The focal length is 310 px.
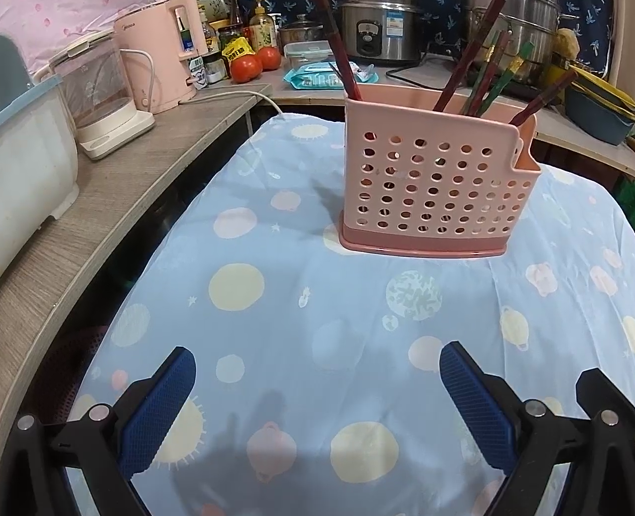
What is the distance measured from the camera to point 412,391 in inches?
8.10

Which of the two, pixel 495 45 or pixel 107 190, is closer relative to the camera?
pixel 495 45

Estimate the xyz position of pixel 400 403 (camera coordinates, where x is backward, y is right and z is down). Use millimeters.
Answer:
(-201, 61, 106)

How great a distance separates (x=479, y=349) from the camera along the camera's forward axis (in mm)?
221

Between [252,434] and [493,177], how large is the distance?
277 millimetres

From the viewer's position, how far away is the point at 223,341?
0.784 feet

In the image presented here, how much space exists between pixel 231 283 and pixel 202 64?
68.2 centimetres

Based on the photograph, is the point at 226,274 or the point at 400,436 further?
the point at 226,274

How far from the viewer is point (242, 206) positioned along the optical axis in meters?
0.35

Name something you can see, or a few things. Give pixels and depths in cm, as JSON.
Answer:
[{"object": "blue patterned tablecloth", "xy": [314, 322], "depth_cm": 24.9}, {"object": "pink kettle", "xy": [155, 54], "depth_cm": 44.3}, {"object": "pink perforated utensil holder", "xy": [433, 183], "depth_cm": 23.4}, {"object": "grey shelf", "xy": [115, 193], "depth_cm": 32.9}]

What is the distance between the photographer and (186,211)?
35.3cm

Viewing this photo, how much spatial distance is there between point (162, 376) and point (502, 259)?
319 millimetres

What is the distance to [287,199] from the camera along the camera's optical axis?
1.155 ft

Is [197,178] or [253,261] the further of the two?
[197,178]

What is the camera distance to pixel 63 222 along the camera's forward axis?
0.980ft

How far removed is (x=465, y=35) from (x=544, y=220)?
0.62 m

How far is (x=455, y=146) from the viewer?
20.6 centimetres

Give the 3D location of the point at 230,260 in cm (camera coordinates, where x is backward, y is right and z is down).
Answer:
(-29.6, -8.6, 0.2)
